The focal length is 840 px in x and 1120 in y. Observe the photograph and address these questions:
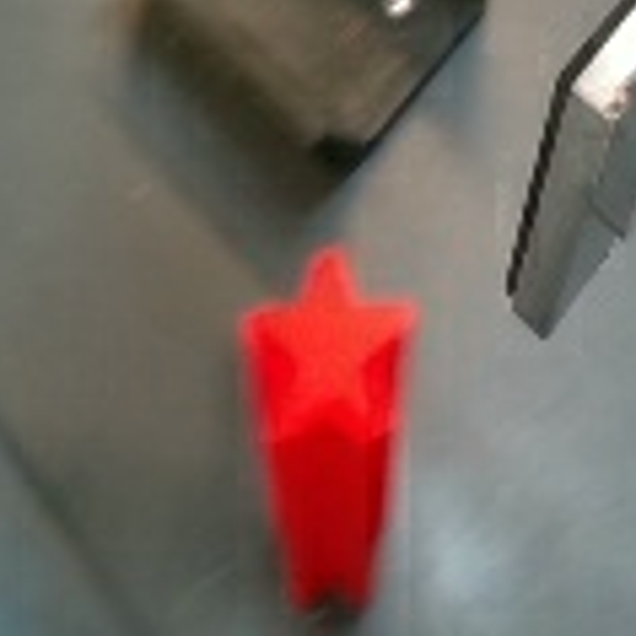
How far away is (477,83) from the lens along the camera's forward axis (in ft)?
1.078

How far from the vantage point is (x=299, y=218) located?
0.309 meters

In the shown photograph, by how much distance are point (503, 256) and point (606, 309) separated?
37 millimetres

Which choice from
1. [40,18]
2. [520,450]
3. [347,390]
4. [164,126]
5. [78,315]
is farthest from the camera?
[40,18]

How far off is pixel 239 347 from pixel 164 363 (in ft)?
0.086

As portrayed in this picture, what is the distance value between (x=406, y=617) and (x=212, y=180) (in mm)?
138

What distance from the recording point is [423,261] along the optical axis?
300mm

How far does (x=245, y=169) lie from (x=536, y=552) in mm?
145

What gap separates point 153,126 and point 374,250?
9.6 cm

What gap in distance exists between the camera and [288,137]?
1.056ft

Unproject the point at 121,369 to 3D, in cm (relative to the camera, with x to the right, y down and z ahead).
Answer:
(-6.7, 1.3, 28.9)

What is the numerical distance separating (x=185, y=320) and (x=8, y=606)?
0.310ft

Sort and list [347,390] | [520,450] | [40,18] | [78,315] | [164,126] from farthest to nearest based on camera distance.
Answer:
[40,18], [164,126], [78,315], [520,450], [347,390]

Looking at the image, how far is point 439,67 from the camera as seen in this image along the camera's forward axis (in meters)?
0.331

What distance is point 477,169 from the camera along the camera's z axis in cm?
31.4

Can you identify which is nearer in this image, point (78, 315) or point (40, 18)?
point (78, 315)

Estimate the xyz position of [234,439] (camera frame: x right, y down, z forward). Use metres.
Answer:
(-0.027, 0.029, 0.279)

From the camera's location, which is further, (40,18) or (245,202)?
(40,18)

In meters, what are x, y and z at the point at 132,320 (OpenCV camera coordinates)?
(-0.065, 0.000, 0.295)

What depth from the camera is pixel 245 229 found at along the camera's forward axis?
308 mm

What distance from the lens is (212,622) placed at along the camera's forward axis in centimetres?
25.8

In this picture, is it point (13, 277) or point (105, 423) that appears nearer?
point (105, 423)

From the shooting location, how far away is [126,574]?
264mm
